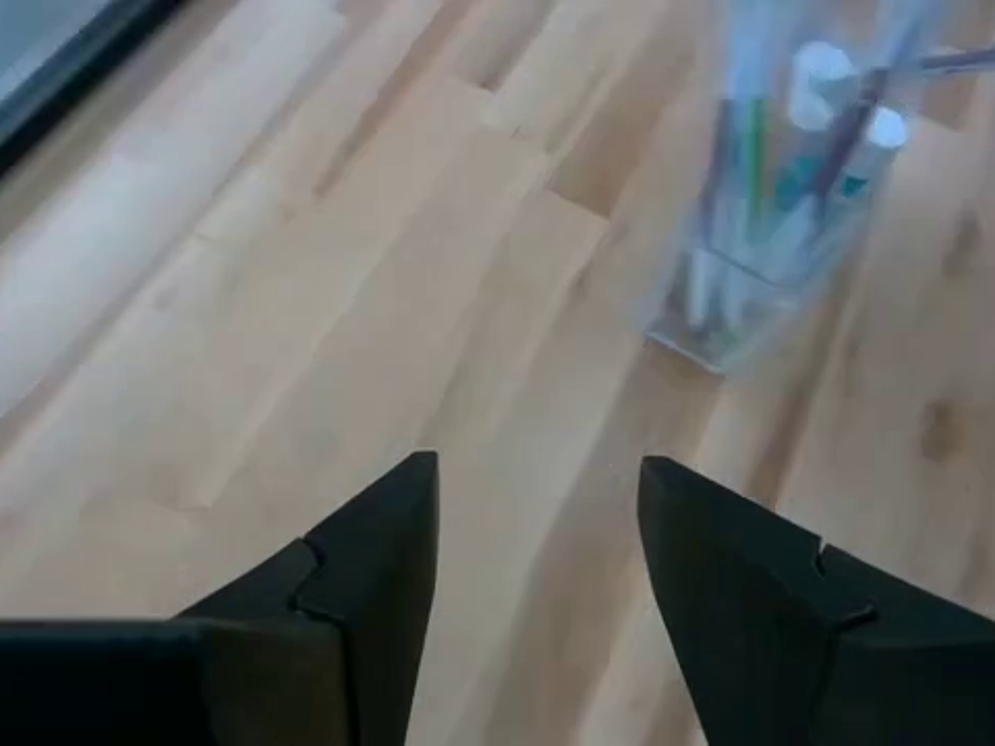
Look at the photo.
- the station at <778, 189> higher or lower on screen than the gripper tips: Higher.
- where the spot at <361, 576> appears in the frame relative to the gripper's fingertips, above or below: Below.
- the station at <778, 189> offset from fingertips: 4 inches right, 1 inch up, 7 inches forward.
